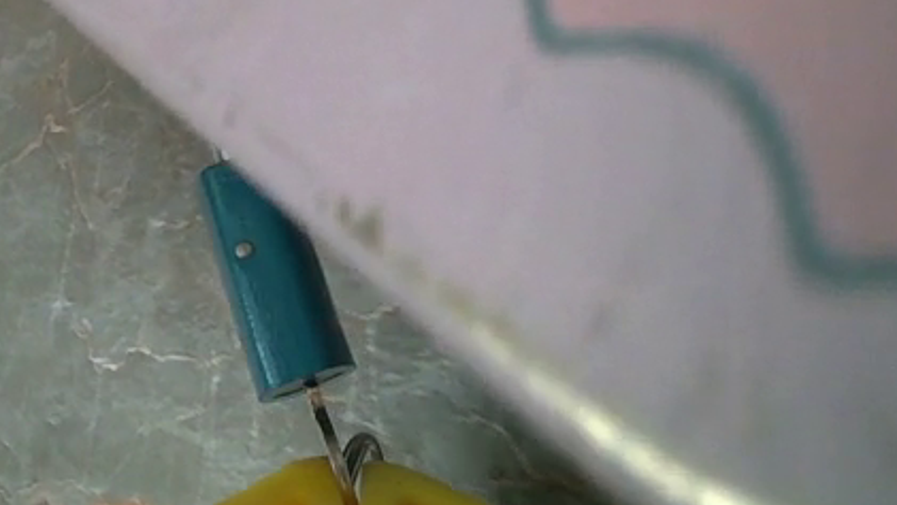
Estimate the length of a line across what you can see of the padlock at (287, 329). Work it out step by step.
Real size ≈ 1.0 cm
Opposite edges: (244, 344), (335, 313)
Size in the image = √((335 - 244)² + (344 - 313)²) = 96 px
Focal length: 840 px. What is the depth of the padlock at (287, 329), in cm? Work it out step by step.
Distance = focal length · real size / size in the image = 840 · 1.0 / 96 = 8.8 cm
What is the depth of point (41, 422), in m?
0.185
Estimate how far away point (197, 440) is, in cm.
14.7
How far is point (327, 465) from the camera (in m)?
0.089
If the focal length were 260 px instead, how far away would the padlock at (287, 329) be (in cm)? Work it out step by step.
Distance = focal length · real size / size in the image = 260 · 1.0 / 96 = 2.7 cm
